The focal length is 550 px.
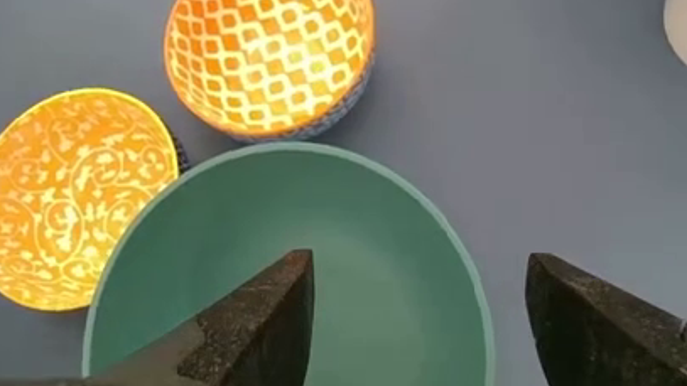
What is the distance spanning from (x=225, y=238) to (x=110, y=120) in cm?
13.5

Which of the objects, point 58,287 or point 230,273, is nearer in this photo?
point 230,273

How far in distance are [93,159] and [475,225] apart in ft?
0.775

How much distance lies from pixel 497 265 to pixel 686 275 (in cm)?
10.2

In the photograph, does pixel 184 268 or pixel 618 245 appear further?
pixel 618 245

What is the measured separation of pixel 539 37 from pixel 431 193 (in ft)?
0.404

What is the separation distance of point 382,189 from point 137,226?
97 millimetres

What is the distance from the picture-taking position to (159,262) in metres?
0.229

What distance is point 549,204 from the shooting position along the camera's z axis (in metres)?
0.307

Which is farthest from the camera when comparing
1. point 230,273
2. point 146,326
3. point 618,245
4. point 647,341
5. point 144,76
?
point 144,76

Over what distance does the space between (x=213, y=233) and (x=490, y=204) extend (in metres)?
0.161

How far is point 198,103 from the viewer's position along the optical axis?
12.00 inches

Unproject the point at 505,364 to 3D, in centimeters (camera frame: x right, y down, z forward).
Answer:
(8.8, 9.3, 28.9)

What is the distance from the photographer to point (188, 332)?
0.072 meters

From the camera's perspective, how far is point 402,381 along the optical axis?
0.231 metres

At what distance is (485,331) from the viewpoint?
180 mm

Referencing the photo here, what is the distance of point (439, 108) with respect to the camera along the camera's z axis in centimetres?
33.3

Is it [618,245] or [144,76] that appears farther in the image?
[144,76]

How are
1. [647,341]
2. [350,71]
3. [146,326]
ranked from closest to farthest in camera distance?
[647,341] < [146,326] < [350,71]

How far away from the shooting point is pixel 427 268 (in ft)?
0.710

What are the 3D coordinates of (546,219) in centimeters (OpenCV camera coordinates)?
(11.7, 1.6, 30.5)

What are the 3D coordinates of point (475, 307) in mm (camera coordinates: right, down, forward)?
(46, 40, 186)

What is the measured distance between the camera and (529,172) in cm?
31.4
